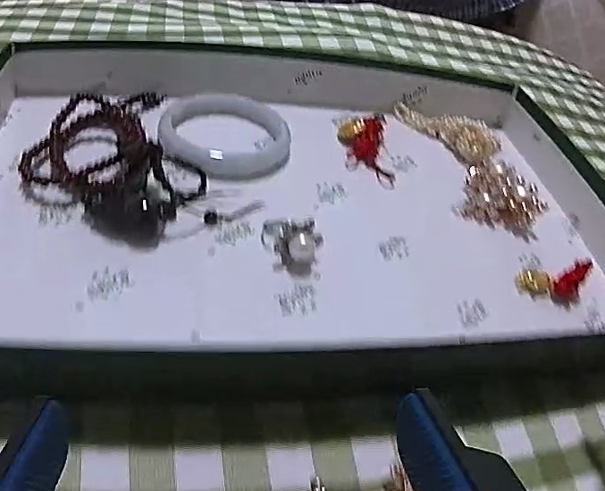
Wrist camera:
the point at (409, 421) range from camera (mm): 112
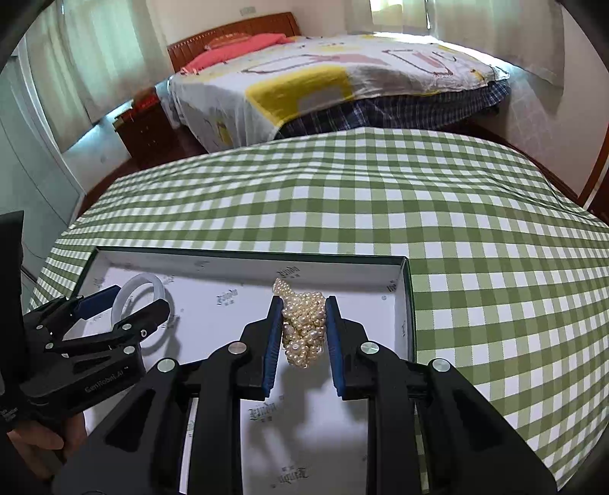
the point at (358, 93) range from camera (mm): 413
